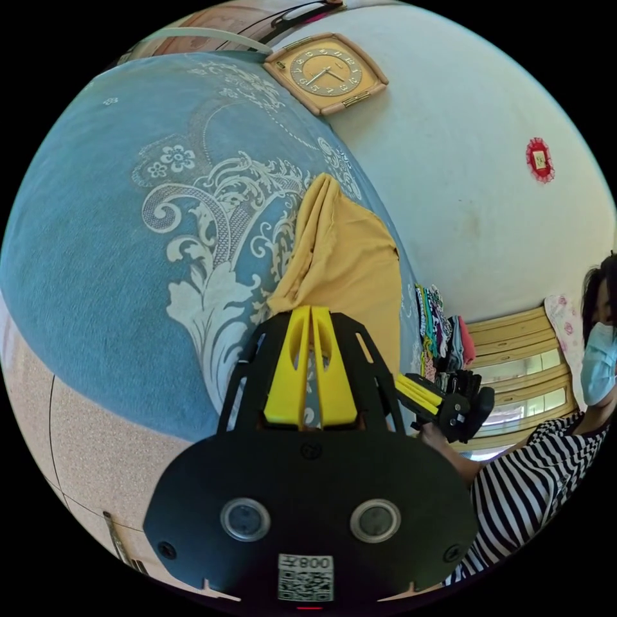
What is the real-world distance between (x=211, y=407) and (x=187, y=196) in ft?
0.569

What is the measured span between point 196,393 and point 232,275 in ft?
0.312

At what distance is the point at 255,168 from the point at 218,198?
0.292ft

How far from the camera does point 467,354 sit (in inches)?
40.19

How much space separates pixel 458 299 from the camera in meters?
1.243

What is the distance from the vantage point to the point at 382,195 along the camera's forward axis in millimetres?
773

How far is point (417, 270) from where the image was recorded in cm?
112.9

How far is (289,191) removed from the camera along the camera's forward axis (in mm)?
221

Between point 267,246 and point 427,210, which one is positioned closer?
point 267,246

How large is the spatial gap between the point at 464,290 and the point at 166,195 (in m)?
1.736

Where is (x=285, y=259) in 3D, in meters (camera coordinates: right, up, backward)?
(-0.028, 0.061, -0.199)

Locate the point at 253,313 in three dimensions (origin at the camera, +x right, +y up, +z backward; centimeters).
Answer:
(-4.8, -0.1, -14.8)

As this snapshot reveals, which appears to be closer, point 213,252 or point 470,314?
point 213,252

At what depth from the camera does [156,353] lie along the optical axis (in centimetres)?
8.6

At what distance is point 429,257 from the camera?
39.63 inches

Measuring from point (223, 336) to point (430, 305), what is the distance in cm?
113.9

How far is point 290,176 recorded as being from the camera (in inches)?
9.33

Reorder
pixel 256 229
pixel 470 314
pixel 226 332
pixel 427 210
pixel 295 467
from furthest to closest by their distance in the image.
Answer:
1. pixel 470 314
2. pixel 427 210
3. pixel 256 229
4. pixel 226 332
5. pixel 295 467

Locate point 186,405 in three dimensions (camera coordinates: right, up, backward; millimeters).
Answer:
(-84, -63, -95)

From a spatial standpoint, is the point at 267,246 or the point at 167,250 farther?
the point at 267,246

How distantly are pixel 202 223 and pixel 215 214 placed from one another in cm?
1.8

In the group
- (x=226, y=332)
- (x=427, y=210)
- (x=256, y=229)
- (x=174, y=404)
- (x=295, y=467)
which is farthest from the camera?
(x=427, y=210)

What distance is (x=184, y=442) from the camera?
0.095 m
